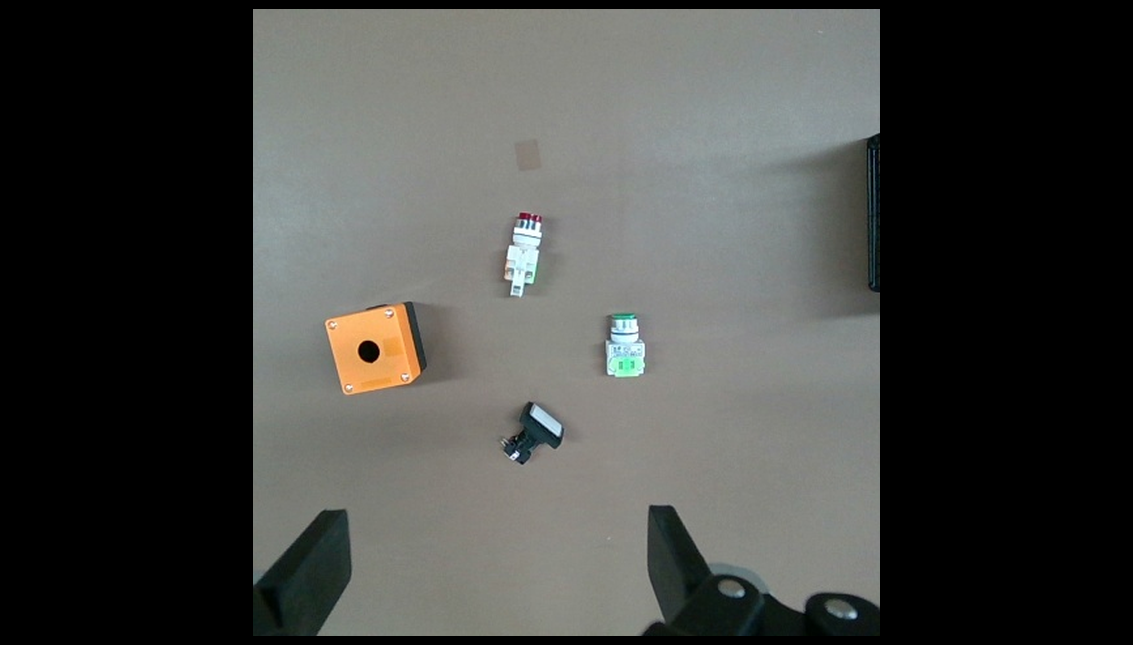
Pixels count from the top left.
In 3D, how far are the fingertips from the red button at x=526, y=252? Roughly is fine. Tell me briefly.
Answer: From the end effector fingertips to the red button at x=526, y=252 it is 37 cm.
